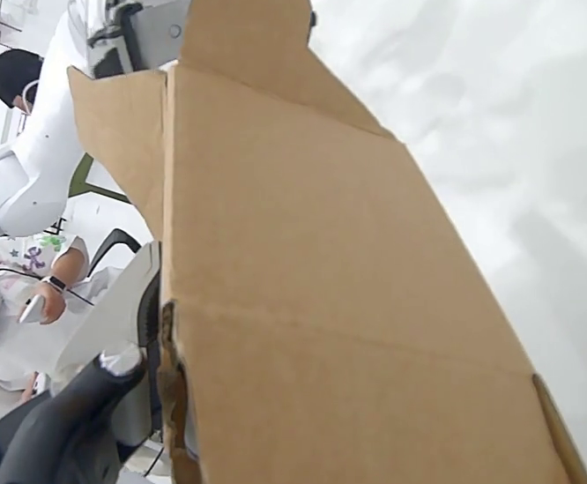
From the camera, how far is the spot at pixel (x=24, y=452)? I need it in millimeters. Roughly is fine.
57 millimeters
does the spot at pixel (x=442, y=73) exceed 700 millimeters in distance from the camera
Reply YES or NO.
NO
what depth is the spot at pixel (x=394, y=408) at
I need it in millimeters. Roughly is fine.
76 millimeters
